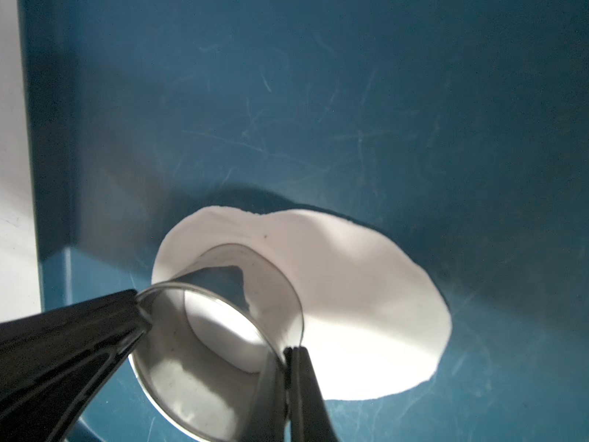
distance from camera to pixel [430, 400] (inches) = 4.1
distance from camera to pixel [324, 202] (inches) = 3.6
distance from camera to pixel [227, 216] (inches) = 4.0
